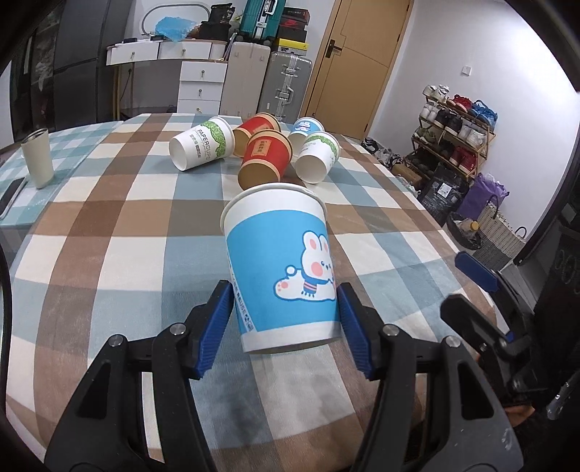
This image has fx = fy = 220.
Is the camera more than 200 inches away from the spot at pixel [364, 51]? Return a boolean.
false

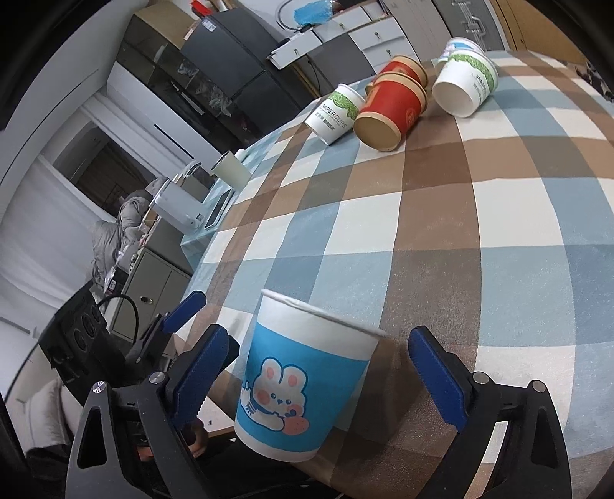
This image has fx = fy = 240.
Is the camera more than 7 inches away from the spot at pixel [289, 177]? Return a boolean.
true

